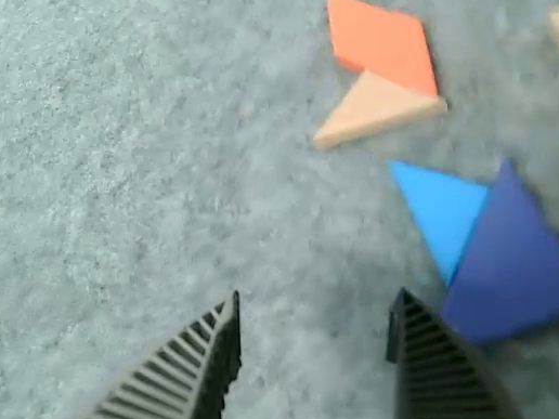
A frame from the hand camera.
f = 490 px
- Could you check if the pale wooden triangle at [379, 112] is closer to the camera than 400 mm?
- yes
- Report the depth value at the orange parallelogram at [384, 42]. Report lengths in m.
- approx. 0.176 m
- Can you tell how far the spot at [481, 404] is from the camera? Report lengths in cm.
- approx. 8.4 cm
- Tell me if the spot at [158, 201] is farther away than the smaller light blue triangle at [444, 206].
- yes
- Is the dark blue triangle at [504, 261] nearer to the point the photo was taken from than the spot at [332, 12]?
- yes
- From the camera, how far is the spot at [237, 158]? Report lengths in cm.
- approx. 19.0 cm
